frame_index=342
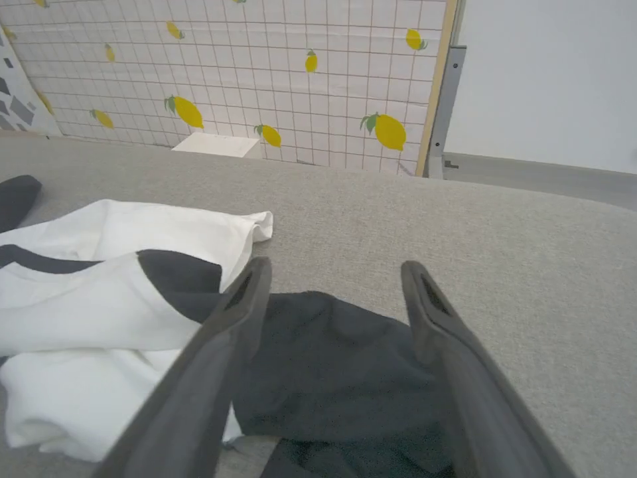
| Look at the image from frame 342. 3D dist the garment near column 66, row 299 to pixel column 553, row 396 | 29.5 cm |
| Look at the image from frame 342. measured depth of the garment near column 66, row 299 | 18.8 cm |
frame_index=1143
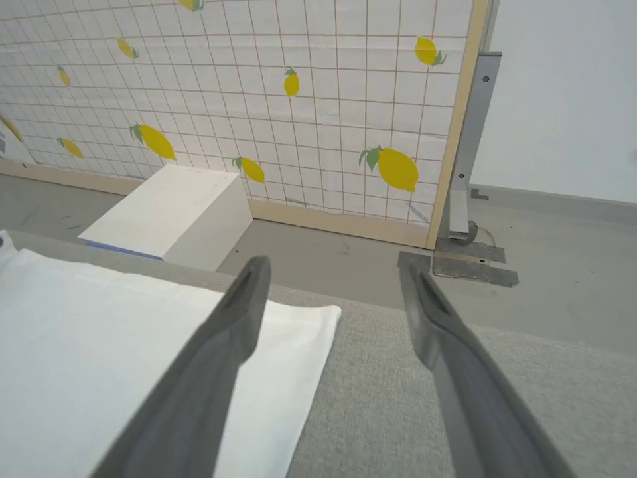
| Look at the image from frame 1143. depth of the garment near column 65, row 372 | 19.9 cm |
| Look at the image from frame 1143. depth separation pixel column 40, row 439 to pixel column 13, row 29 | 50.8 cm |
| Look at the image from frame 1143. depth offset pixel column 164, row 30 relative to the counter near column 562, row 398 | 39.5 cm |
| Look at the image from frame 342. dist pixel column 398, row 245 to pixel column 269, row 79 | 66.3 cm |
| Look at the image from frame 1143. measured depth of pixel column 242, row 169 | 73.7 cm |
